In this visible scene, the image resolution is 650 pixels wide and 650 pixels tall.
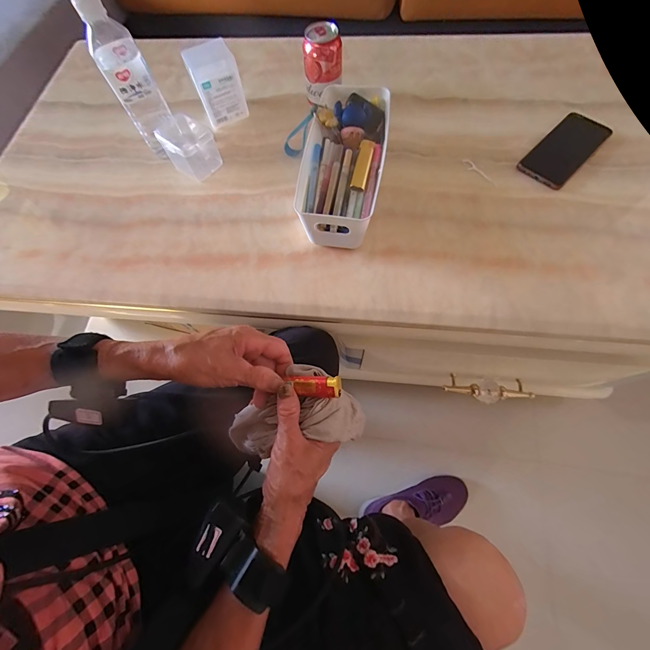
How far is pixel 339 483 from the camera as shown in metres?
0.756

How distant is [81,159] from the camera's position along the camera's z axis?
57.3cm

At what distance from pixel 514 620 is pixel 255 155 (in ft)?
2.243

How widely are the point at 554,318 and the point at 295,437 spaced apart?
364mm

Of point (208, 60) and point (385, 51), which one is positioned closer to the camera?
point (208, 60)

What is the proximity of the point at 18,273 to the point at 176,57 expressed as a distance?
0.550 metres

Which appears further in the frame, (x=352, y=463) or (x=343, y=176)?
(x=352, y=463)

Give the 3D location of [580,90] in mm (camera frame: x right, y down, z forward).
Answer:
(475, -437, 592)

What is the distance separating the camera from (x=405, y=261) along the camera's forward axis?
46.3 cm

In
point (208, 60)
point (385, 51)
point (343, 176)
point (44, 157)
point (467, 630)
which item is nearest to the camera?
point (467, 630)

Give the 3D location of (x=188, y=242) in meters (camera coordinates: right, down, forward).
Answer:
(-0.211, -0.127, 0.485)

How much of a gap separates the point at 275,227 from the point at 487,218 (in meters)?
0.325

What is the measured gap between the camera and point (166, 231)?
0.500 metres

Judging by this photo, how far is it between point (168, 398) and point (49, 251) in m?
0.357

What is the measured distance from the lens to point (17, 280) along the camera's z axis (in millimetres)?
486

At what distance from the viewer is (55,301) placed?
487 millimetres

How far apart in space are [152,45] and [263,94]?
309 millimetres

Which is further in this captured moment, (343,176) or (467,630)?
(343,176)

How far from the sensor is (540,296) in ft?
1.410

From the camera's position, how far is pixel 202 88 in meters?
0.518

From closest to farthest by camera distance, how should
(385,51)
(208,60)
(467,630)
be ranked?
(467,630), (208,60), (385,51)

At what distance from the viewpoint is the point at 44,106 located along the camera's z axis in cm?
64.6

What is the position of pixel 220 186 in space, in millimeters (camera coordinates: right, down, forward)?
(-178, -234, 532)
